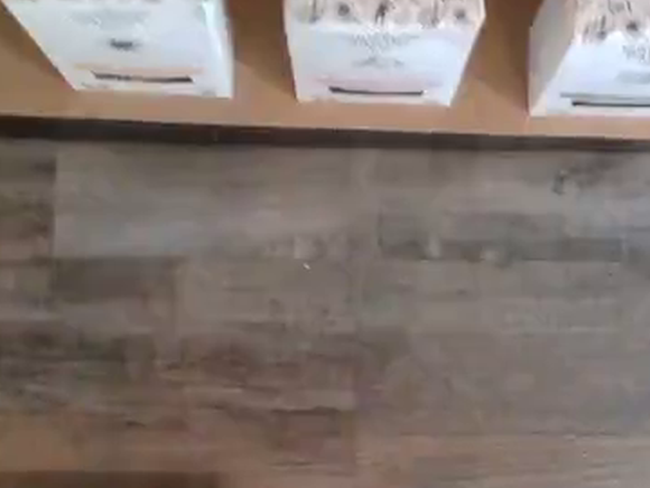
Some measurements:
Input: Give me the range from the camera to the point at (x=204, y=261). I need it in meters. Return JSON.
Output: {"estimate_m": 0.894}
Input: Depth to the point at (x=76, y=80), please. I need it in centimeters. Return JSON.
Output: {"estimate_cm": 82.2}
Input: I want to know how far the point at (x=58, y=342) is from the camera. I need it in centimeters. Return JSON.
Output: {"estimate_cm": 88.6}
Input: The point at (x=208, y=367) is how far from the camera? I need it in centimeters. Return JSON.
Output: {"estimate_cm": 88.1}
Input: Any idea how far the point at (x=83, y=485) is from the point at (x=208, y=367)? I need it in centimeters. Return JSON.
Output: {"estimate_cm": 13.3}
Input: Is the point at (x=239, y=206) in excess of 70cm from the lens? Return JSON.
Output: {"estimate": true}
